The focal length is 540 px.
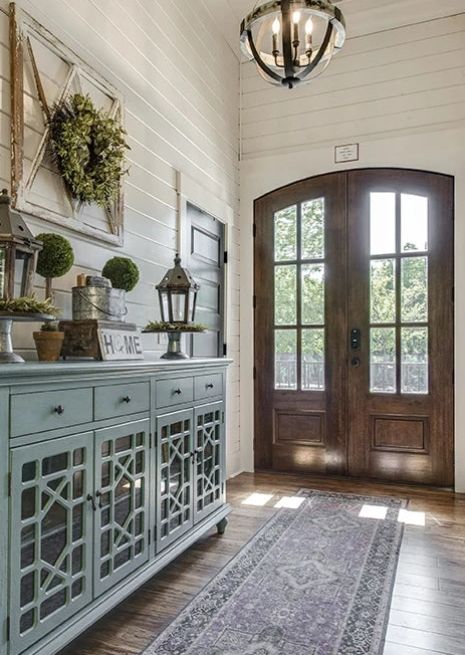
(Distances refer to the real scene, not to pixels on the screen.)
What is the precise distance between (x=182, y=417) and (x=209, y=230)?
2089 mm

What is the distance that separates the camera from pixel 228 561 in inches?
108

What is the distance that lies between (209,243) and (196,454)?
2.05 meters

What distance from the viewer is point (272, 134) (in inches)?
193

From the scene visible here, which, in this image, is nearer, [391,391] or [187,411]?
[187,411]

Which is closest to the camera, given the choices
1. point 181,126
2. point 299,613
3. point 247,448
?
point 299,613

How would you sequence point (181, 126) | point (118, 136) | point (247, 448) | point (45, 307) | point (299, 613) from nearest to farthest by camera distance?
point (45, 307)
point (299, 613)
point (118, 136)
point (181, 126)
point (247, 448)

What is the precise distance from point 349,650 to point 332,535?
1191 millimetres

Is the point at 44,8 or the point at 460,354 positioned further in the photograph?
the point at 460,354

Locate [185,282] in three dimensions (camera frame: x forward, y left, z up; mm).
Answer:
(3067, 270, 250)

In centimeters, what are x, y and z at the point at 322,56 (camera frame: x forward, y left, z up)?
(261, -42, 127)

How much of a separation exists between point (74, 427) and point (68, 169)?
1.25 metres

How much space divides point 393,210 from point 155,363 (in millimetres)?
2893

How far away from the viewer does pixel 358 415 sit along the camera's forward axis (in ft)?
14.8

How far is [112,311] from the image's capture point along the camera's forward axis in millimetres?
2410

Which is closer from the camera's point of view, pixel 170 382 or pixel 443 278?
pixel 170 382

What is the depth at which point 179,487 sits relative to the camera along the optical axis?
8.65ft

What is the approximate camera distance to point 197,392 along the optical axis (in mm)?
2899

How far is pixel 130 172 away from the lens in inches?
123

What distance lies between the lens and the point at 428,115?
14.5ft

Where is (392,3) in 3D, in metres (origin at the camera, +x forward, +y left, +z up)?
(4.45, -1.25, 2.56)

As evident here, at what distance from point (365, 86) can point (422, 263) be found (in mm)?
1555

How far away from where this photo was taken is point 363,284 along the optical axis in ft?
14.9
